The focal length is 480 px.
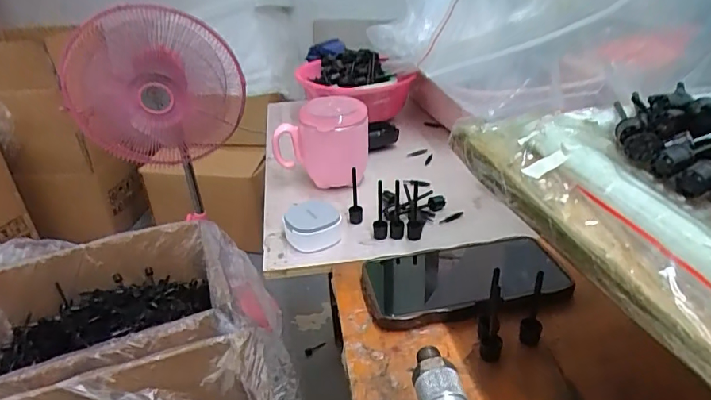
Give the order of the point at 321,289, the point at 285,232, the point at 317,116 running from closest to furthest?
1. the point at 285,232
2. the point at 317,116
3. the point at 321,289

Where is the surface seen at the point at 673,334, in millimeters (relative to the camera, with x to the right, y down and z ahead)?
(116, 49, 174)

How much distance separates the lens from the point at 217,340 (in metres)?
0.715

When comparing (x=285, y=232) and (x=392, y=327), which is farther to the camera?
(x=285, y=232)

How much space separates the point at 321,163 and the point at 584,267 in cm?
37.5

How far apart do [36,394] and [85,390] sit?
0.206ft

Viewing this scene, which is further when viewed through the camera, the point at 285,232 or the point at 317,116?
the point at 317,116

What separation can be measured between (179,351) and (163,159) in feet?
1.628

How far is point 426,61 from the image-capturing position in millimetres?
422

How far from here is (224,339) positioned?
28.11 inches

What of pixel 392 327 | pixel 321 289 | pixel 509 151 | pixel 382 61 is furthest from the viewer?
pixel 321 289

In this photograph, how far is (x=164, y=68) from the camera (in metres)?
0.914

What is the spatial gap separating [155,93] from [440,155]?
0.577 meters

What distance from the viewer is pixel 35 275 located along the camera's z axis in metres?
0.945

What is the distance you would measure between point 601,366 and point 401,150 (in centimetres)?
37.9

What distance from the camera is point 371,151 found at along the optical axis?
0.657m

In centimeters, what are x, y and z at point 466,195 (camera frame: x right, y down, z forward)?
(12.8, -0.5, 55.0)

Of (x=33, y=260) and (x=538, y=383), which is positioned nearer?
(x=538, y=383)

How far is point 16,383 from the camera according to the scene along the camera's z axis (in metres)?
0.680

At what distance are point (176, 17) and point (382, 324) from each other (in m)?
0.765

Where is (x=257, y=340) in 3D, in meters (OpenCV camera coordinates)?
(-0.146, 0.210, 0.711)

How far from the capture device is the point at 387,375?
333mm

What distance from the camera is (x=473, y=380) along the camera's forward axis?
327 millimetres
